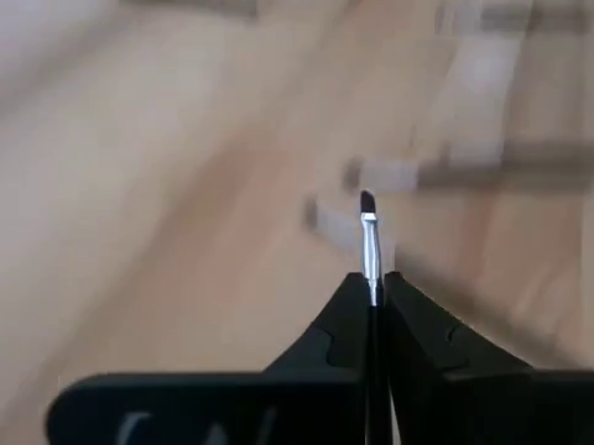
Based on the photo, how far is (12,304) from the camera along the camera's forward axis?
167 millimetres

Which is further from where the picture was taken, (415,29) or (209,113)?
(415,29)

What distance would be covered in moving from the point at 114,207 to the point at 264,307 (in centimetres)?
8.8

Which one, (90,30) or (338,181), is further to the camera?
(90,30)

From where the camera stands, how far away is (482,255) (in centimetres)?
18.4

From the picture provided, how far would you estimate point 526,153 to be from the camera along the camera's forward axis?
0.746 feet

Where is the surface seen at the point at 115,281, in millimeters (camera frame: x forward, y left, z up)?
(173, 74, -24)

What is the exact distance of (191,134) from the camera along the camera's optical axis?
0.744 feet

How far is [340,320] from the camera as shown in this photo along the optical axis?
0.251 ft

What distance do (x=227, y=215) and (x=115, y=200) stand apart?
2.08 inches

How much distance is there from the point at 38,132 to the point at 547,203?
0.274 metres

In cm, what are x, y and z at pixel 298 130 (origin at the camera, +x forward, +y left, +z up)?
(23.2, -0.2, 5.3)

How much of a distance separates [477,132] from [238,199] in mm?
151

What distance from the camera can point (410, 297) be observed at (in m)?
0.087

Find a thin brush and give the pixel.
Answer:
(369, 241)

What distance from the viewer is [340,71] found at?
26.8 centimetres

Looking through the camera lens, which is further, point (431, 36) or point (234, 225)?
point (431, 36)

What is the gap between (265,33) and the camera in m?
0.290
